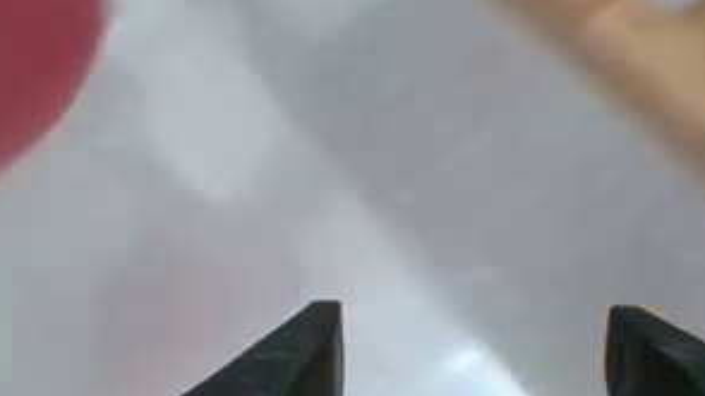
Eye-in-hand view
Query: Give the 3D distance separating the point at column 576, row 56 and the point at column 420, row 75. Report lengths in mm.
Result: I'd say 211 millimeters.
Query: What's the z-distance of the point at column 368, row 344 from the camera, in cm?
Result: Close to 33.6 centimeters.
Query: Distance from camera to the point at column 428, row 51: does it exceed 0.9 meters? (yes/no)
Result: No
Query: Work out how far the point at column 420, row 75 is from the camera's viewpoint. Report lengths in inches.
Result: Around 15.8 inches.
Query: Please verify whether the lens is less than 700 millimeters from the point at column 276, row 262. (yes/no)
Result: Yes
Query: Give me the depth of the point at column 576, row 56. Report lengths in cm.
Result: It's 19.3 centimeters away.
